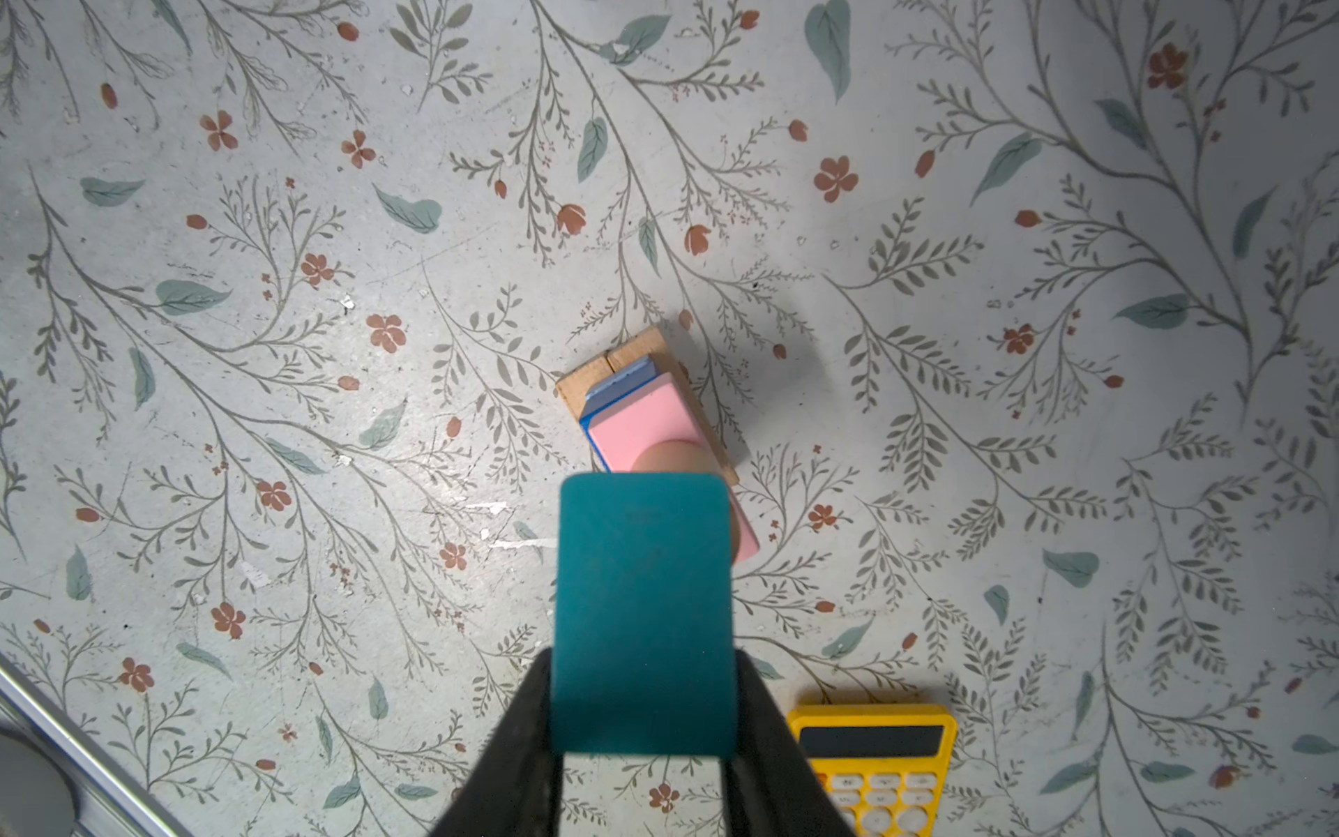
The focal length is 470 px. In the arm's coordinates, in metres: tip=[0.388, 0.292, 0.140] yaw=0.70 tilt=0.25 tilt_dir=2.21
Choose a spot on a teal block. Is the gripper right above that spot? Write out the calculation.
Teal block: pixel (644, 632)
Spot straight below the gripper: (640, 676)
Gap right in the image ≈ 0.000 m
Gap up in the image ≈ 0.019 m
Image right, in the arm's axes = (cos(yaw), sin(yaw)) = (cos(0.70), sin(0.70)) = (0.765, 0.644)
Image up, in the arm's axes = (-sin(yaw), cos(yaw)) = (-0.644, 0.765)
Move = gap right · image right + gap up · image up = 0.000 · (0.765, 0.644) + 0.019 · (-0.644, 0.765) = (-0.012, 0.015) m
Target = tip + move = (0.388, 0.292) + (-0.012, 0.015) = (0.376, 0.307) m
Length of the move = √((-0.012)² + 0.015²) = 0.019 m
Lined up (within 0.02 m)? 0.019 < 0.02, so yes
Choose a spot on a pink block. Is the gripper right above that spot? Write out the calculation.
Pink block: pixel (648, 420)
Spot straight below the gripper: (640, 676)
Gap right in the image ≈ 0.003 m
Gap up in the image ≈ 0.036 m
Image right, in the arm's axes = (cos(yaw), sin(yaw)) = (cos(0.70), sin(0.70)) = (0.765, 0.644)
Image up, in the arm's axes = (-sin(yaw), cos(yaw)) = (-0.644, 0.765)
Move = gap right · image right + gap up · image up = 0.003 · (0.765, 0.644) + 0.036 · (-0.644, 0.765) = (-0.021, 0.029) m
Target = tip + move = (0.388, 0.292) + (-0.021, 0.029) = (0.367, 0.321) m
Length of the move = √((-0.021)² + 0.029²) = 0.036 m
Lined up (within 0.02 m)? 0.036 ≥ 0.02, so no
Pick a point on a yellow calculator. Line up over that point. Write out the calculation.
Yellow calculator: pixel (876, 751)
Spot straight below the gripper: (640, 676)
Gap right in the image ≈ 0.123 m
Gap up in the image ≈ -0.146 m
Image right, in the arm's axes = (cos(yaw), sin(yaw)) = (cos(0.70), sin(0.70)) = (0.765, 0.644)
Image up, in the arm's axes = (-sin(yaw), cos(yaw)) = (-0.644, 0.765)
Move = gap right · image right + gap up · image up = 0.123 · (0.765, 0.644) + (-0.146) · (-0.644, 0.765) = (0.188, -0.032) m
Target = tip + move = (0.388, 0.292) + (0.188, -0.032) = (0.576, 0.260) m
Length of the move = √(0.188² + (-0.032)²) = 0.191 m
Lined up before moving (within 0.02 m)? 0.191 ≥ 0.02, so no
